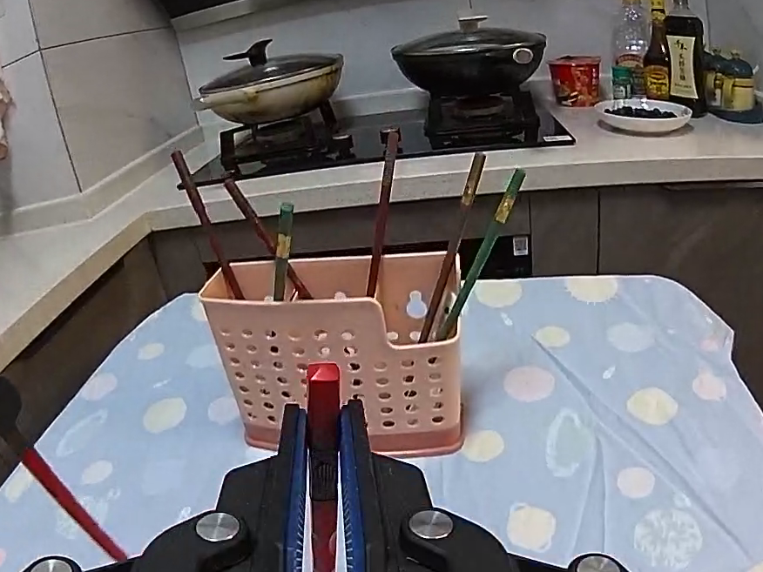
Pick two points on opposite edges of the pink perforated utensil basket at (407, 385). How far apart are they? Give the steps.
Physical span: about 17.8 cm
Opposite edges: (223, 364), (459, 352)
Span in pixels = sqrt((459 - 223)^2 + (364 - 352)^2) = 236 px
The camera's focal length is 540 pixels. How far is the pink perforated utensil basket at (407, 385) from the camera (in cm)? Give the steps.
Distance from the camera = focal length * physical span / span in pixels = 540 * 17.8 / 236 = 40.7 cm
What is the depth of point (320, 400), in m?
0.114
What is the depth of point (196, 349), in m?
0.601
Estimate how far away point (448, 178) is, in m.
0.817
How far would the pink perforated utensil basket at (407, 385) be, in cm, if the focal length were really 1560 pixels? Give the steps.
Distance from the camera = focal length * physical span / span in pixels = 1560 * 17.8 / 236 = 117.7 cm
